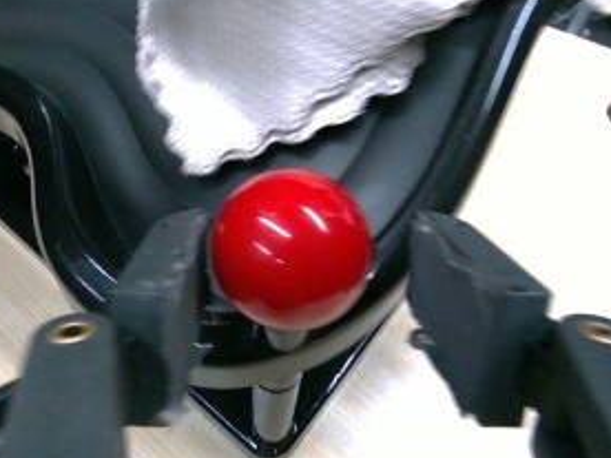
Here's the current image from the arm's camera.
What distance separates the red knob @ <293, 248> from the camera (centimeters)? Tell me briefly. It's about 8.9 centimetres away.
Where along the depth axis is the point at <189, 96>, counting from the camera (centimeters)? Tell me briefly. That's 16.0 centimetres.
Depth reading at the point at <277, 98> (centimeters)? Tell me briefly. Close to 15.2 centimetres.
